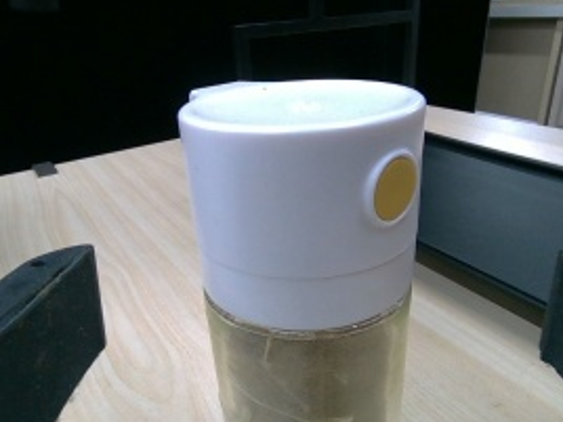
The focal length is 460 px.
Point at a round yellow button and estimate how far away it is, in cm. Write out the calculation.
Pixel: (395, 183)
Edge pixels: (380, 218), (410, 158)
Span in the image = √((410 - 380)² + (218 - 158)²) = 67 px
Real span ≈ 1.5 cm
Depth = focal length · real span / span in the image = 460 · 1.5 / 67 = 10.3 cm
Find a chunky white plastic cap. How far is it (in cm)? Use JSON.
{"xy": [303, 150], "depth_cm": 9.5}
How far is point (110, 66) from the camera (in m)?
1.185
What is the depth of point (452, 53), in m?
1.503
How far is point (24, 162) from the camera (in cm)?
118.9
